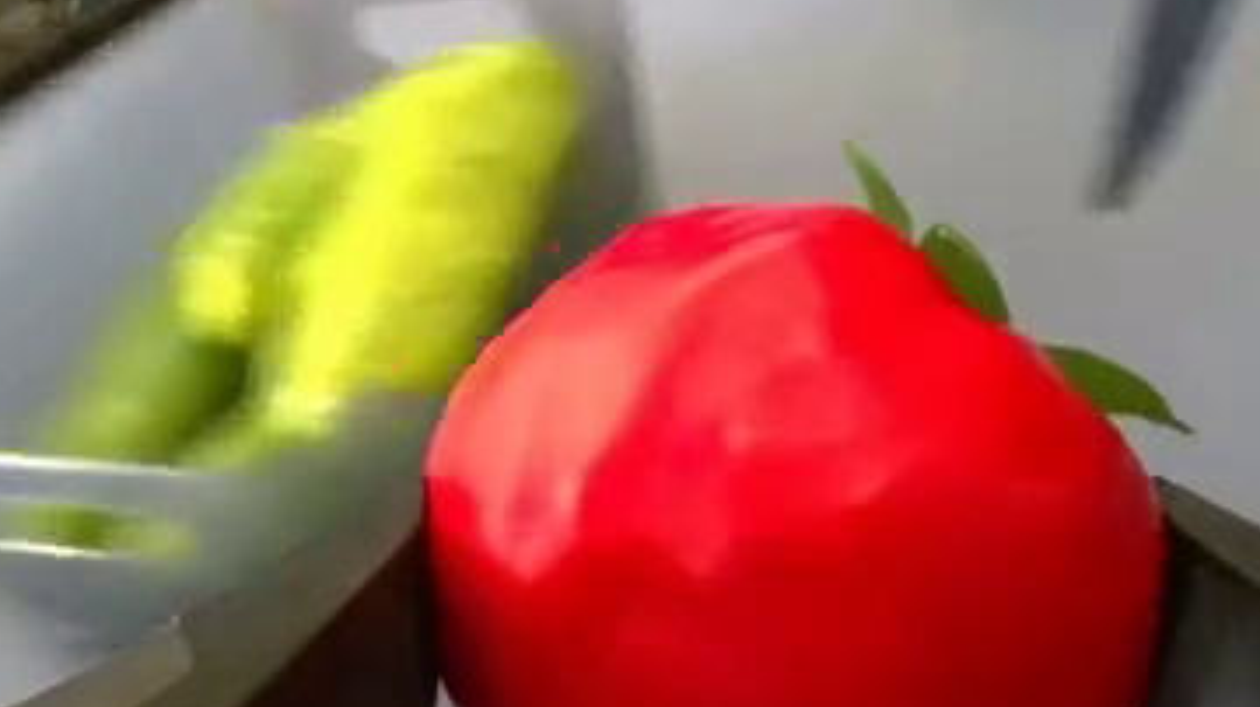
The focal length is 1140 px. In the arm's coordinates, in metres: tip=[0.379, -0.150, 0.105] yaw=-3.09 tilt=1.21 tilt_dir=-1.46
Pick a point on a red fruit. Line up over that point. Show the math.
Red fruit: at (799, 526)
Going straight down, the gripper lands at: (786, 531)
Gap right in the image ~ 0.002 m
Gap up in the image ~ -0.021 m
Image right, in the arm's axes = (cos(yaw), sin(yaw)) = (cos(-3.09), sin(-3.09)) = (-0.999, -0.052)
Image up, in the arm's axes = (-sin(yaw), cos(yaw)) = (0.052, -0.999)
Move = gap right * image right + gap up * image up = 0.002 * (-0.999, -0.052) + (-0.021) * (0.052, -0.999) = (-0.003, 0.021) m
New position = tip + move = (0.379, -0.150) + (-0.003, 0.021) = (0.376, -0.129) m
Length of the move = sqrt((-0.003)**2 + 0.021**2) = 0.021 m
Already lined up (within 0.02 m)? 0.021 >= 0.02, so no
